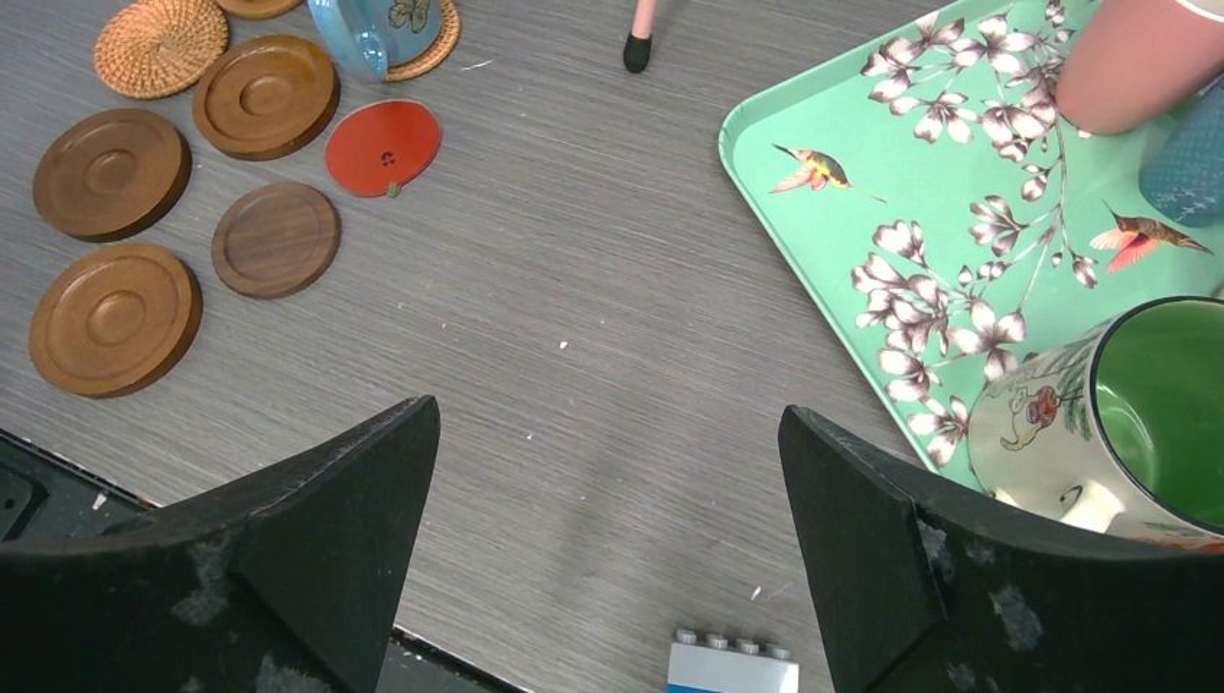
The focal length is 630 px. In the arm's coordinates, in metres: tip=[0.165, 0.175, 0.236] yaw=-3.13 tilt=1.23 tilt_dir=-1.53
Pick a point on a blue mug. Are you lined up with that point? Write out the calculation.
Blue mug: at (1184, 173)
Going straight down, the gripper lands at: (638, 512)
Offset right in the picture ≈ 0.334 m
Offset up in the picture ≈ 0.196 m
Picture right, in the arm's axes = (cos(yaw), sin(yaw)) = (cos(-3.13), sin(-3.13)) = (-1.000, -0.012)
Picture up, in the arm's axes = (-sin(yaw), cos(yaw)) = (0.012, -1.000)
Move = offset right · picture right + offset up · picture up = 0.334 · (-1.000, -0.012) + 0.196 · (0.012, -1.000) = (-0.332, -0.200) m
Goal = tip + move = (0.165, 0.175) + (-0.332, -0.200) = (-0.167, -0.025) m
Distance to move = √((-0.332)² + (-0.200)²) = 0.388 m
Lined up (within 0.02 m)? 0.388 ≥ 0.02, so no
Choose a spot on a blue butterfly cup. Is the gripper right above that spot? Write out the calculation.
Blue butterfly cup: at (380, 32)
Going straight down, the gripper lands at: (638, 512)
Offset right in the picture ≈ -0.173 m
Offset up in the picture ≈ 0.313 m
Picture right, in the arm's axes = (cos(yaw), sin(yaw)) = (cos(-3.13), sin(-3.13)) = (-1.000, -0.012)
Picture up, in the arm's axes = (-sin(yaw), cos(yaw)) = (0.012, -1.000)
Move = offset right · picture right + offset up · picture up = -0.173 · (-1.000, -0.012) + 0.313 · (0.012, -1.000) = (0.177, -0.311) m
Goal = tip + move = (0.165, 0.175) + (0.177, -0.311) = (0.342, -0.136) m
Distance to move = √(0.177² + (-0.311)²) = 0.358 m
Lined up (within 0.02 m)? 0.358 ≥ 0.02, so no
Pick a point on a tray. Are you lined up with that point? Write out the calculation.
Tray: at (957, 275)
Going straight down, the gripper lands at: (638, 512)
Offset right in the picture ≈ 0.206 m
Offset up in the picture ≈ 0.147 m
Picture right, in the arm's axes = (cos(yaw), sin(yaw)) = (cos(-3.13), sin(-3.13)) = (-1.000, -0.012)
Picture up, in the arm's axes = (-sin(yaw), cos(yaw)) = (0.012, -1.000)
Move = offset right · picture right + offset up · picture up = 0.206 · (-1.000, -0.012) + 0.147 · (0.012, -1.000) = (-0.204, -0.149) m
Goal = tip + move = (0.165, 0.175) + (-0.204, -0.149) = (-0.039, 0.026) m
Distance to move = √((-0.204)² + (-0.149)²) = 0.253 m
Lined up (within 0.02 m)? 0.253 ≥ 0.02, so no
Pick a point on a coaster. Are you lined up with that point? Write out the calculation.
Coaster: at (120, 306)
Going straight down, the gripper lands at: (638, 512)
Offset right in the picture ≈ -0.351 m
Offset up in the picture ≈ 0.134 m
Picture right, in the arm's axes = (cos(yaw), sin(yaw)) = (cos(-3.13), sin(-3.13)) = (-1.000, -0.012)
Picture up, in the arm's axes = (-sin(yaw), cos(yaw)) = (0.012, -1.000)
Move = offset right · picture right + offset up · picture up = -0.351 · (-1.000, -0.012) + 0.134 · (0.012, -1.000) = (0.353, -0.130) m
Goal = tip + move = (0.165, 0.175) + (0.353, -0.130) = (0.518, 0.045) m
Distance to move = √(0.353² + (-0.130)²) = 0.376 m
Lined up (within 0.02 m)? 0.376 ≥ 0.02, so no
